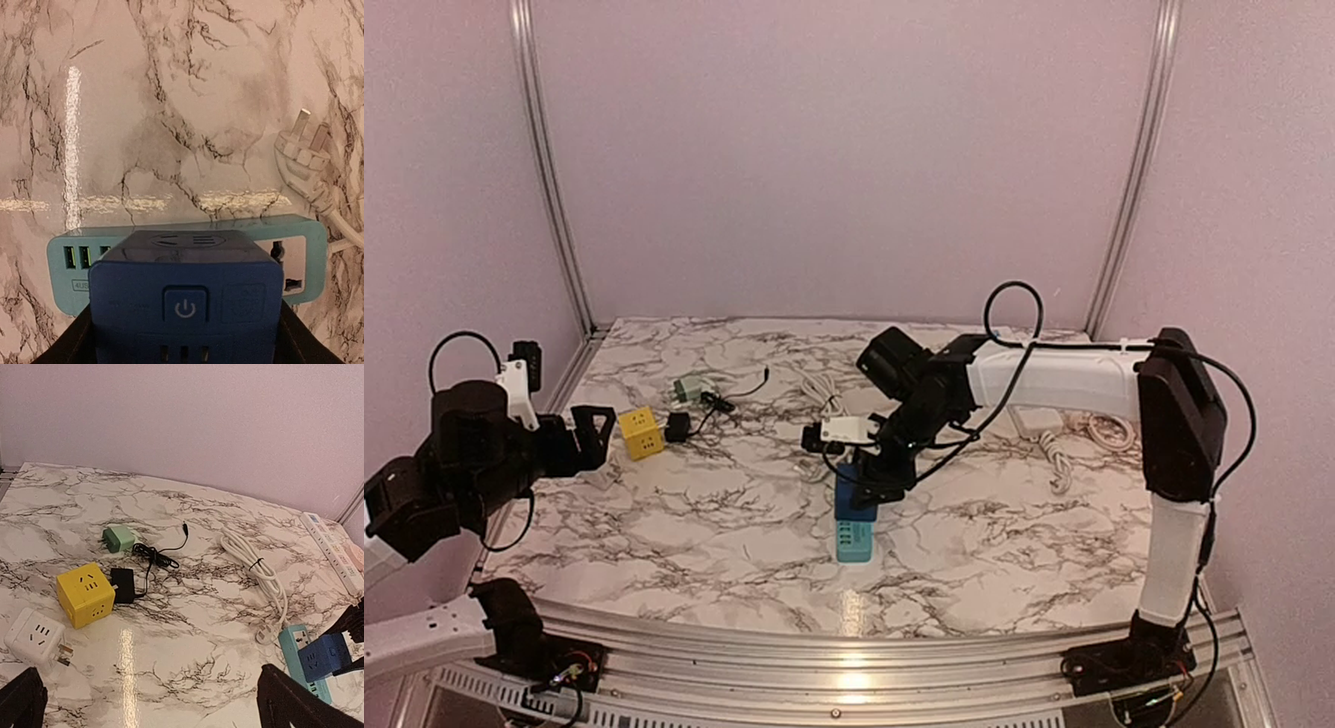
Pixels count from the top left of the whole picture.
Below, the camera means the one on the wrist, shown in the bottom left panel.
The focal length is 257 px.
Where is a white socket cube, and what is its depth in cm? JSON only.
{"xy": [36, 636], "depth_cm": 25.8}
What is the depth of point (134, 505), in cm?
55.0
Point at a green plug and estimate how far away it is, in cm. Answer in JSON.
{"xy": [118, 538], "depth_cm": 43.3}
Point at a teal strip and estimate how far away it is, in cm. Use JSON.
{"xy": [294, 643], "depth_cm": 36.0}
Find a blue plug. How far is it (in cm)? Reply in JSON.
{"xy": [327, 656], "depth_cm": 30.1}
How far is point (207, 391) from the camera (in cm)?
49.7
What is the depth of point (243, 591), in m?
0.454
